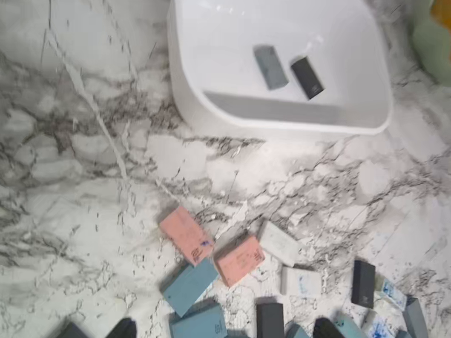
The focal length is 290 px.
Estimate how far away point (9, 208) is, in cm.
19.9
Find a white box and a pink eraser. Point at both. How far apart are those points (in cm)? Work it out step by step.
White box: at (300, 280), depth ≈ 28.3 cm
Pink eraser: at (195, 245), depth ≈ 23.9 cm
Gap in the image plane ≈ 10.9 cm
Depth gap = 28.3 − 23.9 = 4.4 cm
Distance = √(gap in the image plane² + depth gap²) = √(10.9² + 4.4²) = 11.8 cm
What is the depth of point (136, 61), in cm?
26.3
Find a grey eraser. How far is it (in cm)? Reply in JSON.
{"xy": [413, 314], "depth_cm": 34.4}
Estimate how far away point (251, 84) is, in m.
0.315
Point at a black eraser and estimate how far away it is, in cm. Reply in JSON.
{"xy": [268, 310], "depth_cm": 26.1}
